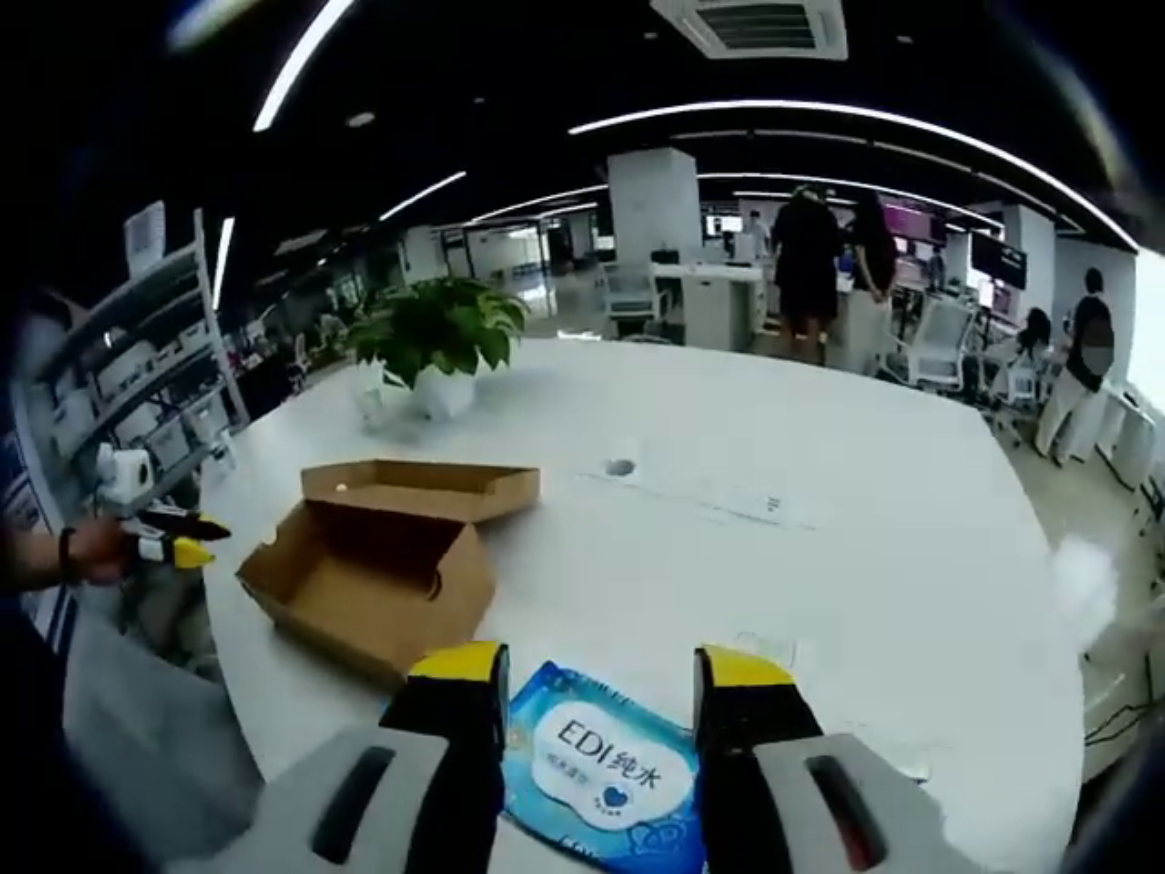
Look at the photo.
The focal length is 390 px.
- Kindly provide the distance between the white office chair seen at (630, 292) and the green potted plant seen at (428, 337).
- That's roughly 2840 millimeters.
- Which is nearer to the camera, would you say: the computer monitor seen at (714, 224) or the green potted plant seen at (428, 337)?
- I'd say the green potted plant.
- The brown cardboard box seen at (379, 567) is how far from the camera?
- I'd estimate 410 millimeters.
